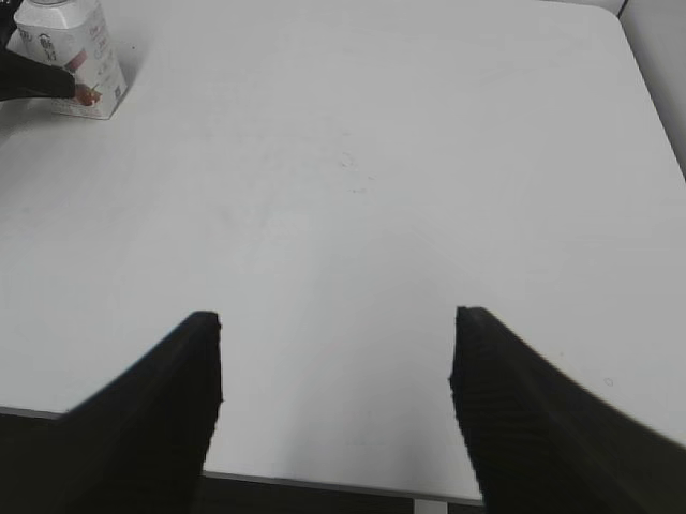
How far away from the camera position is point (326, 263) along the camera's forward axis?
0.402 metres

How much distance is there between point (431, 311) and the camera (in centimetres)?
38.3

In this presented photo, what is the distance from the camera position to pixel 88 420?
0.249 ft

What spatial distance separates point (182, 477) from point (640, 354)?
0.370 meters

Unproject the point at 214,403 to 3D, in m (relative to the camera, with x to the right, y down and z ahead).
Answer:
(-0.028, 0.035, 0.112)

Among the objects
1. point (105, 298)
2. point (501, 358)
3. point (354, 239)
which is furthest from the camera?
point (354, 239)

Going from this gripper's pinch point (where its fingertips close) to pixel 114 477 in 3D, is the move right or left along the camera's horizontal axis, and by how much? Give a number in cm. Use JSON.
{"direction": "left", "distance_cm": 2.7}

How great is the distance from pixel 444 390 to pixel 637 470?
0.295 meters

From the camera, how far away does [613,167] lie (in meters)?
0.487

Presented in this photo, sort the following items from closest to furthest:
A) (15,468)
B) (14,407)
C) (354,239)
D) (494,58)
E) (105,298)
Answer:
(15,468), (14,407), (105,298), (354,239), (494,58)

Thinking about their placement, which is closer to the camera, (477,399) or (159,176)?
(477,399)

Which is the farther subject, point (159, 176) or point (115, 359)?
point (159, 176)

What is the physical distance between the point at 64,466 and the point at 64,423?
0.040 feet

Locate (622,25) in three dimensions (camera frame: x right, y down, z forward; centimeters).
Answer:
(35.2, -27.0, 67.4)

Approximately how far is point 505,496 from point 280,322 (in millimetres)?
286

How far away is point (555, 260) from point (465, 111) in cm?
18.1

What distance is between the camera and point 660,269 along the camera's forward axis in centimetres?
42.1

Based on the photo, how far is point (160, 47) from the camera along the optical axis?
1.792 feet

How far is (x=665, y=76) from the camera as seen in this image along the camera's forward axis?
0.577 m

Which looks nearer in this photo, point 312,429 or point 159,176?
point 312,429

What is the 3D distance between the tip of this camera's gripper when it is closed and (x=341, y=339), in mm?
247

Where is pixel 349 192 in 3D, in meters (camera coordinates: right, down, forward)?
(0.004, -0.038, 0.447)

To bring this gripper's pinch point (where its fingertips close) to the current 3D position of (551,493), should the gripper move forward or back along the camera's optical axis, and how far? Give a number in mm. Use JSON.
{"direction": "back", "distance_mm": 48}

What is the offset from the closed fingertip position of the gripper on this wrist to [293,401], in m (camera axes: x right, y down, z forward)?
(-0.032, 0.079, 0.216)

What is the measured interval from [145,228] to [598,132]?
42.6 cm

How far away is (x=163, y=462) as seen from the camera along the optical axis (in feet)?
0.275

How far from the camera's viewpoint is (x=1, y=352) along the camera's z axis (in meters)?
0.342
